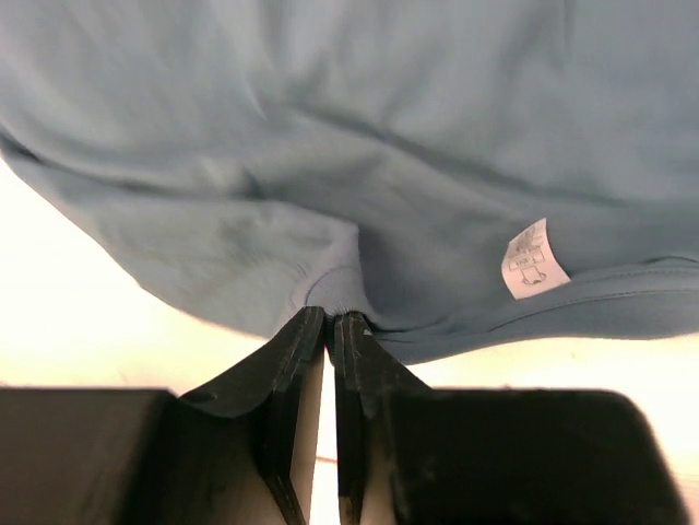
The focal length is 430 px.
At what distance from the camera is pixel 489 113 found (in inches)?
7.35

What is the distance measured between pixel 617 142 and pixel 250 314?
0.199m

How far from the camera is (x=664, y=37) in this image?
0.556ft

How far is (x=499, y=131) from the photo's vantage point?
19.0 centimetres

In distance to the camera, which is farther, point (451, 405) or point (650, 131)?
point (650, 131)

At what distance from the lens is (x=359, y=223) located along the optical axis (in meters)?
0.214

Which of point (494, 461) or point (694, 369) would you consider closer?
point (494, 461)

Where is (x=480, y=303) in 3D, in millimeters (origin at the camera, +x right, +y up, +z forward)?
(69, -17, 218)

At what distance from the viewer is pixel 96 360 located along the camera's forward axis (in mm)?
323

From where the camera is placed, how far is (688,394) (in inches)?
8.69

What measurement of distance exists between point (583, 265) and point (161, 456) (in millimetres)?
217

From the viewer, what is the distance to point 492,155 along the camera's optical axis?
0.194 metres

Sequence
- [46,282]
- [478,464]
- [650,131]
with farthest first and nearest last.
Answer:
[46,282] > [650,131] > [478,464]

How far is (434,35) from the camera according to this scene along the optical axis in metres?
0.175

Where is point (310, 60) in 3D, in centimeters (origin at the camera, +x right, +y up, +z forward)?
(-1.5, 9.1, 18.6)

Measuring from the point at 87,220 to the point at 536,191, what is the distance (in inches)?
8.55

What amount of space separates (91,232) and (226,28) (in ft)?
0.390

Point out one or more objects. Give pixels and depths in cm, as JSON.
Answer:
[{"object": "white neck tag", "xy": [533, 259], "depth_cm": 20.4}]
